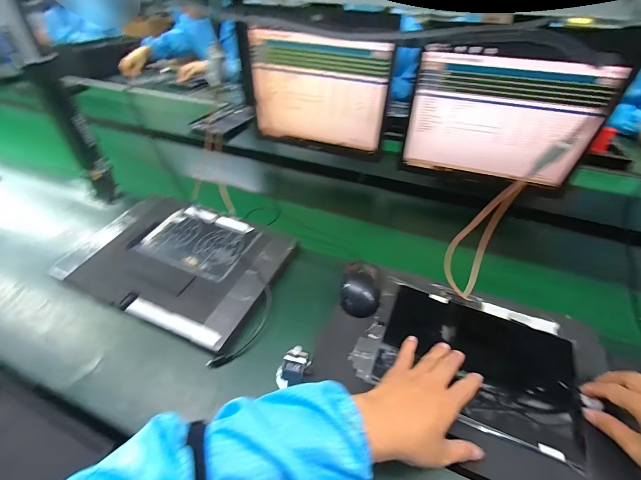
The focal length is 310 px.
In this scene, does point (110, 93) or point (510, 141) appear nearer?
point (510, 141)

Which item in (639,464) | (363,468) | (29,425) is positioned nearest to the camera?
(363,468)

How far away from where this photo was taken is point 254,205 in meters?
0.63

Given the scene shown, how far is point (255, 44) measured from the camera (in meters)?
0.72

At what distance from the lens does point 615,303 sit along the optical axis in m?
0.48

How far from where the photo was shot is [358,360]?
435mm

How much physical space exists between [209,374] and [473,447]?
352 mm

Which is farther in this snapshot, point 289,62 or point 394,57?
point 289,62

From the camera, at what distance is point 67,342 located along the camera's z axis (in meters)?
0.48

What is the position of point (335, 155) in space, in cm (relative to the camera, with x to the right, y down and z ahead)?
(4.1, -23.7, 85.5)

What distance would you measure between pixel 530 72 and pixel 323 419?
0.66m

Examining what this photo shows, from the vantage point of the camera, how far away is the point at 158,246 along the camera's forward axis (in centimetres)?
59.2

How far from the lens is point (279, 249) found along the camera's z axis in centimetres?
58.3

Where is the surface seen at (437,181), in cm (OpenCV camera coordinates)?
(29.7, -14.7, 77.2)

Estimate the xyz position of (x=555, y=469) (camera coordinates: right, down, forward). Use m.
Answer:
(0.263, 0.258, 0.343)

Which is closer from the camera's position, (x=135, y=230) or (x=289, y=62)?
(x=135, y=230)

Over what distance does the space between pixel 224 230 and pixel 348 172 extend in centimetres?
41.2

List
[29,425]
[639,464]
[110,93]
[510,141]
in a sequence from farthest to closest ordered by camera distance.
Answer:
[110,93] > [510,141] > [29,425] > [639,464]

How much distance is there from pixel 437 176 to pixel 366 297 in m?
0.43

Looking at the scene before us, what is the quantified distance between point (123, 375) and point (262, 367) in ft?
0.65

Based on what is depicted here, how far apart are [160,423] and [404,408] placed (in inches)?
9.30

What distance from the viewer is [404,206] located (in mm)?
836

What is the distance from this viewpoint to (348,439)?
0.28m
